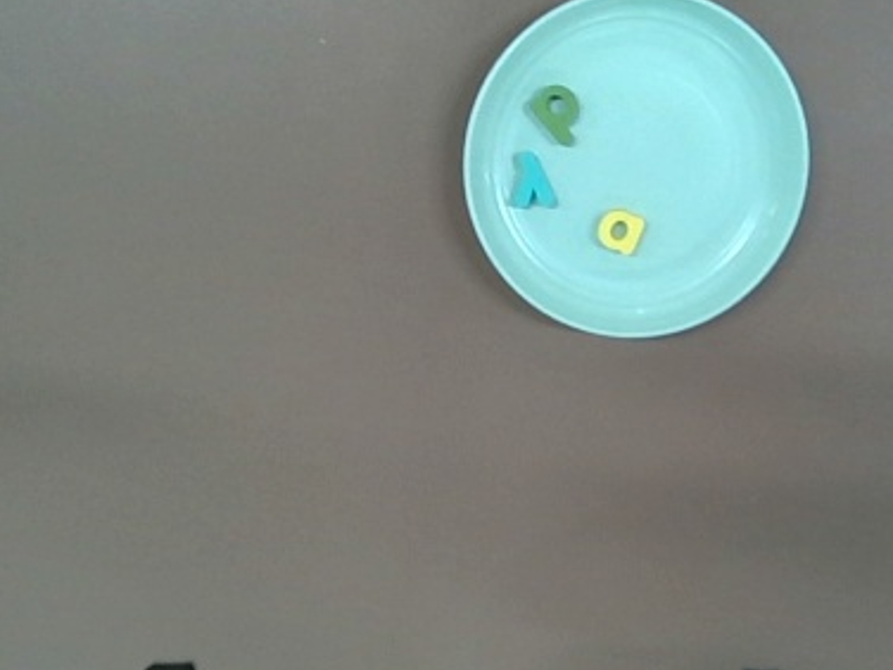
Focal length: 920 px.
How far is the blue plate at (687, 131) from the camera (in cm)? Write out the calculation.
Actual span ≈ 19.8 cm
Edge pixels: (464, 161), (806, 161)
Span in pixels = 806 - 464 = 342 px
Depth = focal length * actual span / span in pixels = 920 * 19.8 / 342 = 53.3 cm
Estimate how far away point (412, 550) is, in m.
0.617
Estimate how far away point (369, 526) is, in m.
0.612
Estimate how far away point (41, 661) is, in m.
0.637
